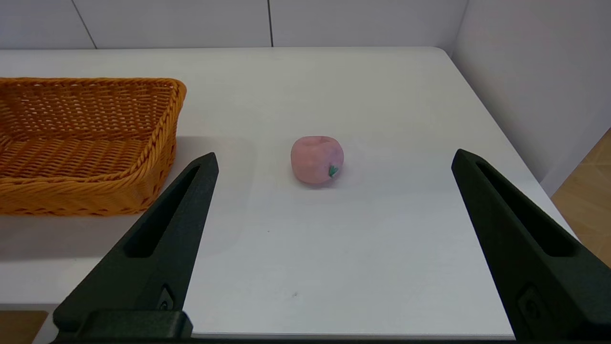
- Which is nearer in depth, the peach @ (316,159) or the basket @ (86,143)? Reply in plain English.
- Comparing how far the peach @ (316,159) and the basket @ (86,143) are from the camera, the nearer is the peach.
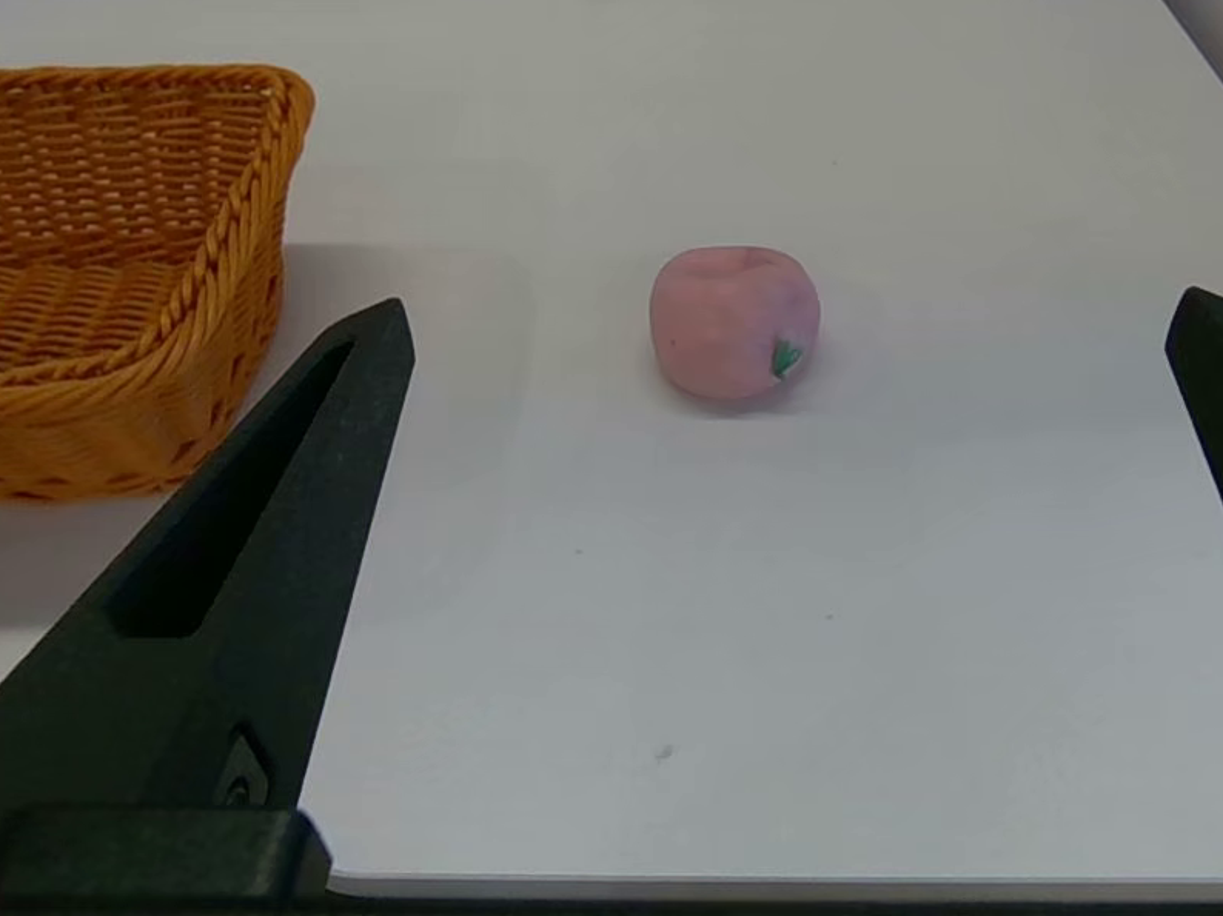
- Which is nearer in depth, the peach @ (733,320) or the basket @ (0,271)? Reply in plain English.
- Comparing how far the peach @ (733,320) and the basket @ (0,271) are from the camera, the nearer is the peach.
